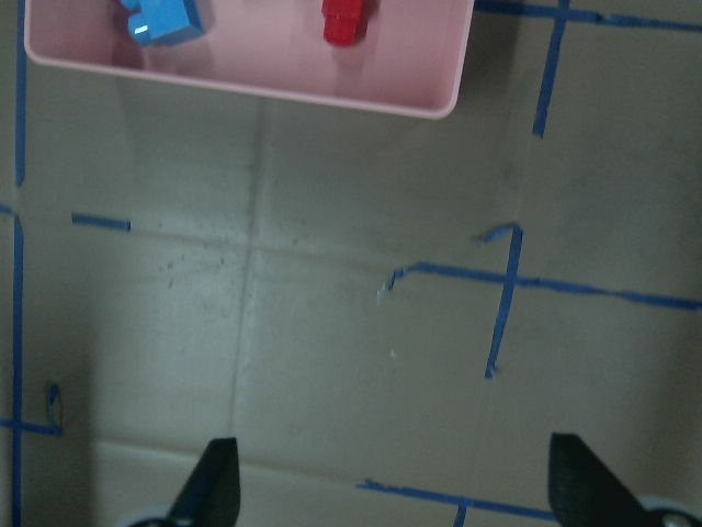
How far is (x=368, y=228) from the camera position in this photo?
484 millimetres

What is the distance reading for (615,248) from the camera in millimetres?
468

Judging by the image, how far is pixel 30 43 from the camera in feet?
1.239

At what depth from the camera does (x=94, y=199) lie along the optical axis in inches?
19.74

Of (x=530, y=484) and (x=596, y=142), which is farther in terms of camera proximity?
(x=530, y=484)

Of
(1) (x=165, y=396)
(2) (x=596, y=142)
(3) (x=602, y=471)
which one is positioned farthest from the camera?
(1) (x=165, y=396)

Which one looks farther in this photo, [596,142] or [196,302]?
[196,302]

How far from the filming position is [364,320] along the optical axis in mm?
501

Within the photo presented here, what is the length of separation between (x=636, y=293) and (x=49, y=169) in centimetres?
57.5

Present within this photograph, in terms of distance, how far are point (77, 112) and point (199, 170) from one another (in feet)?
0.425

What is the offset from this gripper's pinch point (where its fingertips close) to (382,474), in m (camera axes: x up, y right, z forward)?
(-0.162, 0.018, 0.370)

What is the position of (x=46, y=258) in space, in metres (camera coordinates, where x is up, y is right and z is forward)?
(0.005, -0.312, 0.517)

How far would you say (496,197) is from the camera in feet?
1.536

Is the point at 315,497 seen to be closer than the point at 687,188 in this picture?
No

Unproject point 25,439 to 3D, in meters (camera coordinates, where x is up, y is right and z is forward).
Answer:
(-0.194, -0.361, 0.558)

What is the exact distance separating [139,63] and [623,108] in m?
0.436

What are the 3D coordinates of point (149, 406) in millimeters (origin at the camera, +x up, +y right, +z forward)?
(-151, -215, 538)

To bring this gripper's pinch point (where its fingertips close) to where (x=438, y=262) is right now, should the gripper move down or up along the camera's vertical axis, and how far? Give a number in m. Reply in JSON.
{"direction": "up", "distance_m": 0.058}

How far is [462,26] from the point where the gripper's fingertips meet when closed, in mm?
300

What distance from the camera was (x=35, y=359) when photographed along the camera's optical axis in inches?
21.24

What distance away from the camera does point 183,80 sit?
0.371 meters

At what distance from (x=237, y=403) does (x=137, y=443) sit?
123 millimetres

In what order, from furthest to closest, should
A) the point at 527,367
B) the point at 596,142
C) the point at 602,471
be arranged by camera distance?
the point at 527,367 → the point at 596,142 → the point at 602,471

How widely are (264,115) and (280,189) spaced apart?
0.225ft

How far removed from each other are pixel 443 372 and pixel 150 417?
1.021 feet

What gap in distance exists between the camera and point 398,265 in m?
0.488

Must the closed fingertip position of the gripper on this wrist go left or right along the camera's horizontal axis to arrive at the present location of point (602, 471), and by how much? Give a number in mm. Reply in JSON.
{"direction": "right", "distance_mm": 48}
